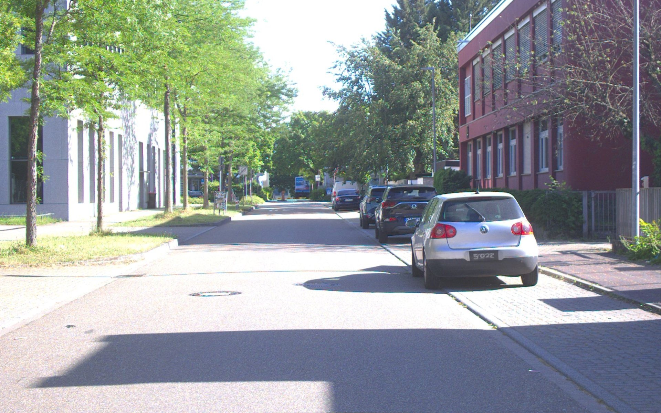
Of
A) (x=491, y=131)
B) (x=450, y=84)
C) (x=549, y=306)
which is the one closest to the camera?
(x=549, y=306)

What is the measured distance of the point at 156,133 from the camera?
77106 mm

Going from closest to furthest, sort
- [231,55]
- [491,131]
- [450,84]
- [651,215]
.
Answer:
1. [651,215]
2. [491,131]
3. [231,55]
4. [450,84]

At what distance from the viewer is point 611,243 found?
94.2 ft

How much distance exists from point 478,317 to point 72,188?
3919 centimetres

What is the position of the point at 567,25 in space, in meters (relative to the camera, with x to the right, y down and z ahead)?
(7.71, -5.66, 38.09)

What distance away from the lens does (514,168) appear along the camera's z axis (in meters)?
47.5

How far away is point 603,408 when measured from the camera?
8.52 metres

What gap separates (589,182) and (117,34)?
587 inches

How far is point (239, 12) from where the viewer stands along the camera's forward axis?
5717 centimetres

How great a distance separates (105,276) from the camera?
2130cm

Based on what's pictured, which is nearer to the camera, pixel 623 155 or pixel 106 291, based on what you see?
pixel 106 291

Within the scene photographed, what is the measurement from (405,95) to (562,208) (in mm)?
40705

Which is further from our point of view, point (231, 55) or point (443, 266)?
point (231, 55)

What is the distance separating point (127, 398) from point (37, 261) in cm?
1531

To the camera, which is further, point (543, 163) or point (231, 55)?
point (231, 55)

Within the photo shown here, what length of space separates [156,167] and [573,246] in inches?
2061

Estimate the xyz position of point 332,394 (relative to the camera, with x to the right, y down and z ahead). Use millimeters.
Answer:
(31, 1443, 8907)

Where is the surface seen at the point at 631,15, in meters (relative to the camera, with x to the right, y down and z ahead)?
(8.93, -5.47, 34.76)

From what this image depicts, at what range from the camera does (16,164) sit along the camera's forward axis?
51.3 metres

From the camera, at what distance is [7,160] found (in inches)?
2019

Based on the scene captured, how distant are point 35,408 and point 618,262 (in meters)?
15.6

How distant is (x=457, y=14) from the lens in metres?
77.7
